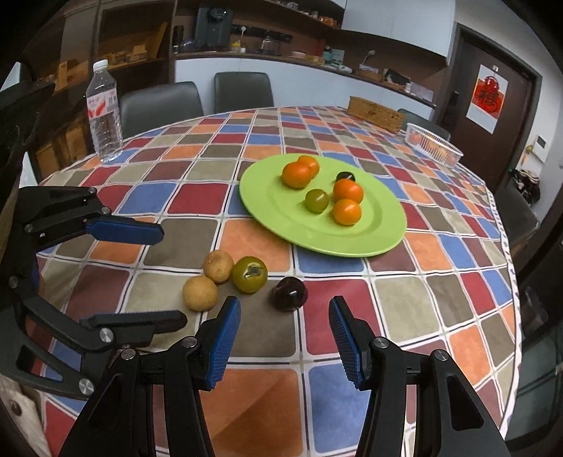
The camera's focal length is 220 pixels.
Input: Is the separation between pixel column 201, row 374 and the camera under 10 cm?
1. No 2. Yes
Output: 2. Yes
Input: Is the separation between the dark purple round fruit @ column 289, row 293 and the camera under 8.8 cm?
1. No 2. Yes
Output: 1. No
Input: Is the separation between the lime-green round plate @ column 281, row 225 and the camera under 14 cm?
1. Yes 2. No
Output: 2. No
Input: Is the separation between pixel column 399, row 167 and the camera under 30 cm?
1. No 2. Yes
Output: 1. No
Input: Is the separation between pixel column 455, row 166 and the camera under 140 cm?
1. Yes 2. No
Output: 1. Yes
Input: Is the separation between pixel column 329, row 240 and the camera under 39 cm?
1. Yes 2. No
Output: 1. Yes
